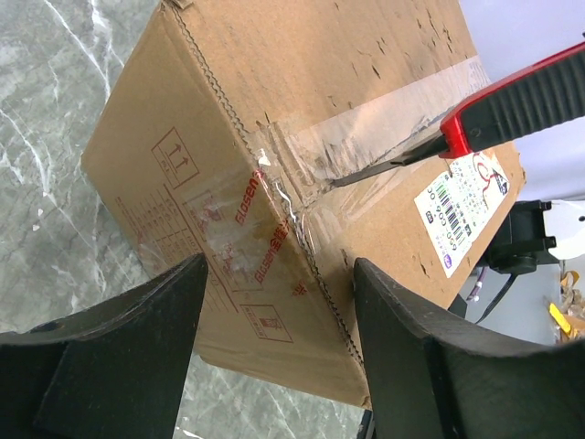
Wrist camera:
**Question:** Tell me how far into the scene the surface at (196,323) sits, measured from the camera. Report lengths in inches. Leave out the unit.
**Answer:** 5

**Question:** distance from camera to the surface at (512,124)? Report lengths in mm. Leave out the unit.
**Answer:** 99

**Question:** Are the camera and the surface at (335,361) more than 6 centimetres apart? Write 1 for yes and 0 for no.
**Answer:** 1

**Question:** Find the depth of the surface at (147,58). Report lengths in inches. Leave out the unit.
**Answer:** 5

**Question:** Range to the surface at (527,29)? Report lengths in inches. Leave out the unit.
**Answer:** 21

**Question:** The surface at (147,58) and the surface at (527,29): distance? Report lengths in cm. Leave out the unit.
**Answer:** 63

